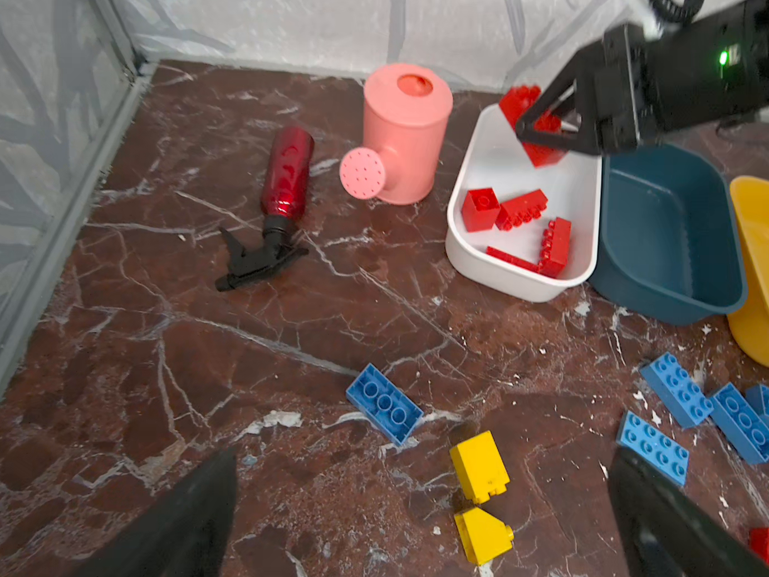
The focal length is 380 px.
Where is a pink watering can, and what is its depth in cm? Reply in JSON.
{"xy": [399, 107], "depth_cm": 37.8}
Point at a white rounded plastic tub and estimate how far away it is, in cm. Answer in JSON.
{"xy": [496, 165], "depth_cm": 52.7}
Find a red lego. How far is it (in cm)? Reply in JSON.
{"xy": [481, 207], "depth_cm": 43.4}
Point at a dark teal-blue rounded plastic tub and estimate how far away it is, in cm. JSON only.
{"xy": [670, 258], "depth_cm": 49.2}
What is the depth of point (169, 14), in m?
0.53
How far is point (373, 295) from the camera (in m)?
0.40
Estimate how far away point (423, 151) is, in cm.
41.0
